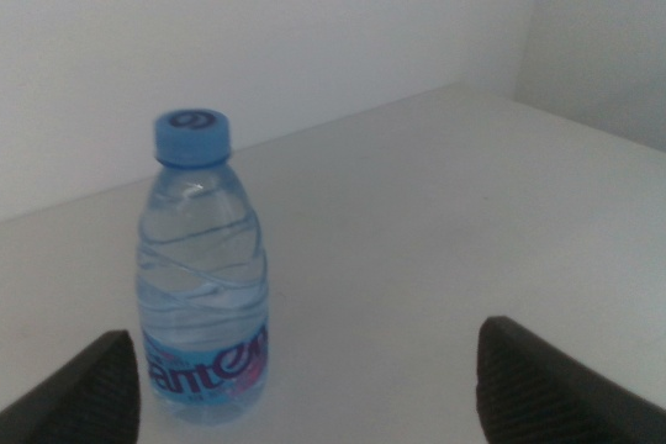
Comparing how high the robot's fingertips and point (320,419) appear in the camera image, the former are higher.
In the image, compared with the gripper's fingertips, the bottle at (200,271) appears higher.
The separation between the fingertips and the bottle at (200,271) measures 125 mm.
